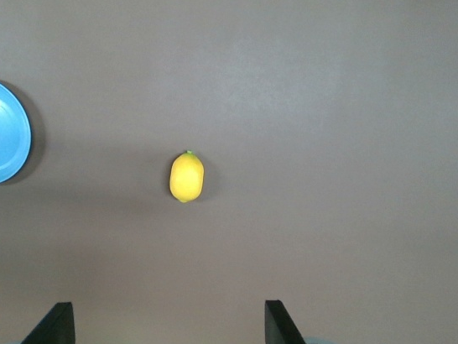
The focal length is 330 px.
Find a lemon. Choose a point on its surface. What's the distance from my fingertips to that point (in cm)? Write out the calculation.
Where the fingertips would meet: at (170, 305), depth ≈ 16.4 cm
Lemon: at (187, 176), depth ≈ 55.9 cm
Forward = object depth - fingertip depth = 55.9 - 16.4 = 39.5 cm
Right of the fingertips ≈ 0.4 cm
Down from the fingertips ≈ -7.9 cm
Total distance = √(forward² + right² + down²) = √(39.5² + 0.4² + (-7.9)²) = 40.3 cm
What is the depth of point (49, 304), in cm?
68.8
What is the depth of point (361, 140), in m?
0.599
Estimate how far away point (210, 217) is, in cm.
63.8
